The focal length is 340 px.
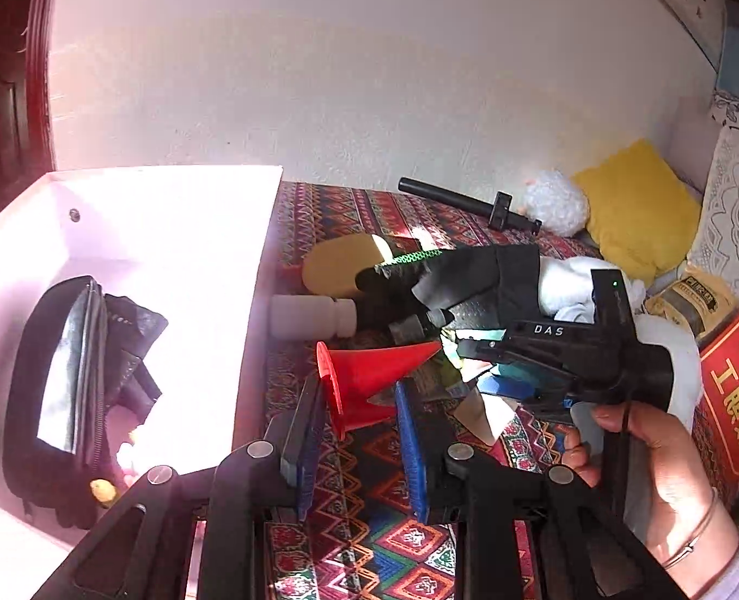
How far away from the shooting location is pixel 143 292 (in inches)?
11.90

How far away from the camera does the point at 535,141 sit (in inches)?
26.50

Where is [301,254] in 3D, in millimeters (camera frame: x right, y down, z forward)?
(-86, -58, 418)

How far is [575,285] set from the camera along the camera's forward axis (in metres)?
0.333

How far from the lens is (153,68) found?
1.435 ft

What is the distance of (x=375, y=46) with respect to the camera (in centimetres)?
50.4

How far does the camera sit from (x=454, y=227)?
584 millimetres

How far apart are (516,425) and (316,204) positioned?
0.429m

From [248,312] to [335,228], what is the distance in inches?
13.26

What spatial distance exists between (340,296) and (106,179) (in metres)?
0.292

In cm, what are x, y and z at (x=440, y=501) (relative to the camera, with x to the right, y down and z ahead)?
(1.6, 4.5, 6.4)

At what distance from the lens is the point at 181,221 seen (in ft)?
1.023

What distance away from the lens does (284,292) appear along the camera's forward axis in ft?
1.172

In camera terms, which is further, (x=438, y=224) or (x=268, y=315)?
(x=438, y=224)

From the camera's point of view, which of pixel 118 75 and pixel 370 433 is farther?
pixel 118 75

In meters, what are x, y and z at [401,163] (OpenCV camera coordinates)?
(0.070, -0.294, 0.683)

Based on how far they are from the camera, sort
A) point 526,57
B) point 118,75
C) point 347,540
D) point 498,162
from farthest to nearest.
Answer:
point 498,162
point 526,57
point 118,75
point 347,540

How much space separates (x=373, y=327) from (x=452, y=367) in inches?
3.57

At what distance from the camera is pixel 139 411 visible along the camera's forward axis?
0.678 ft

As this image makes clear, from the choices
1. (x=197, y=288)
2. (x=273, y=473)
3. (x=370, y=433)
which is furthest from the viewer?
(x=197, y=288)

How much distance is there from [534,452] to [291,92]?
0.682 meters

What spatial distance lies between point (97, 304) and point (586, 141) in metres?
1.024

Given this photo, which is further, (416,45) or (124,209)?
(416,45)
